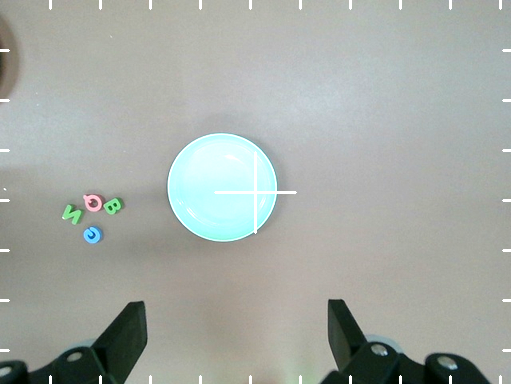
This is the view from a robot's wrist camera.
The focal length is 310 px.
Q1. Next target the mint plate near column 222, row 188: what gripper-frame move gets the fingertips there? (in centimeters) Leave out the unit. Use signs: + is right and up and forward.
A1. -5, 2, 42

